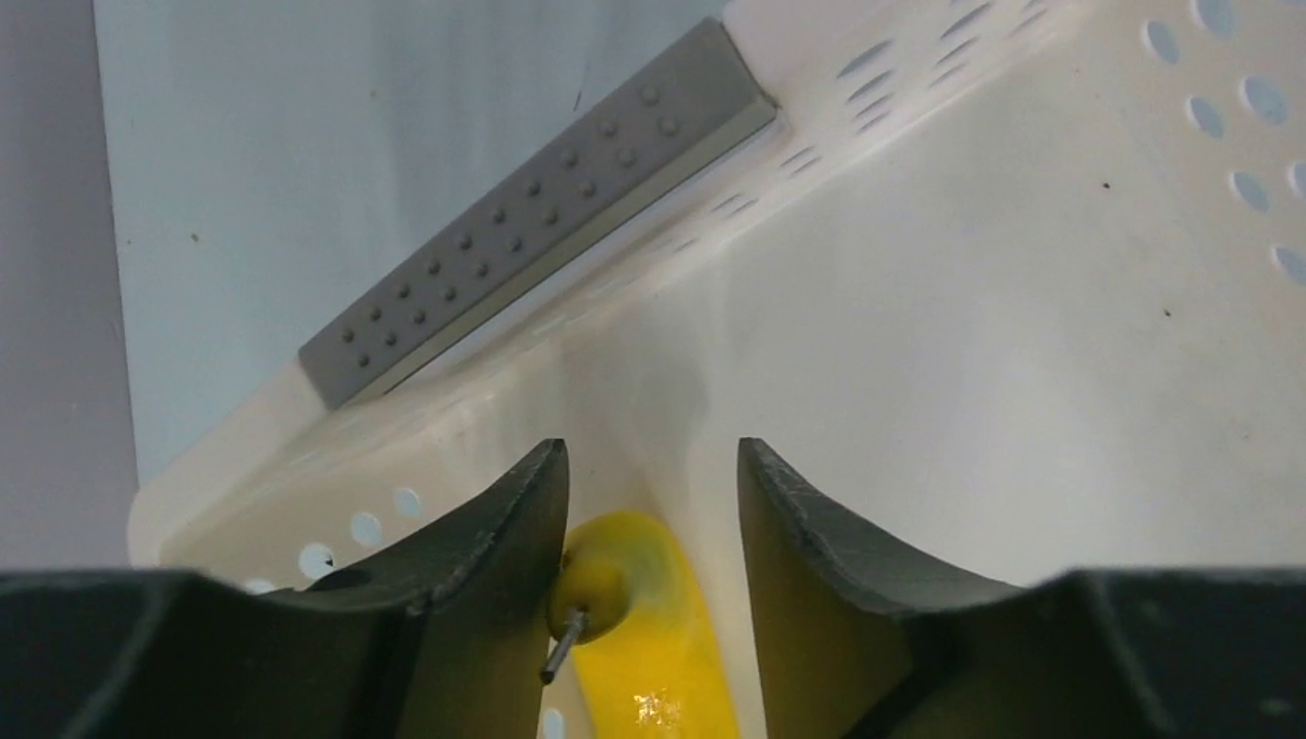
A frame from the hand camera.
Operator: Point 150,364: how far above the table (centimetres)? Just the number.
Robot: 0
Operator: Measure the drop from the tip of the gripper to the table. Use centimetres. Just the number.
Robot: 3
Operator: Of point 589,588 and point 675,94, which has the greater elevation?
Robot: point 675,94
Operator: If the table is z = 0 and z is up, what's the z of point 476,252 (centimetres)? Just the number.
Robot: 8
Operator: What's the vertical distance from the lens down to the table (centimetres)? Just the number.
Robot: 16
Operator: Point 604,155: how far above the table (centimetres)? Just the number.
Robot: 8
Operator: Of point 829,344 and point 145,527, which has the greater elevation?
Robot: point 145,527
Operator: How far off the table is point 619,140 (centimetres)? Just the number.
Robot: 8
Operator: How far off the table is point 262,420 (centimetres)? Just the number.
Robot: 8
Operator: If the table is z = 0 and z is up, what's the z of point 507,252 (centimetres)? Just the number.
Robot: 8
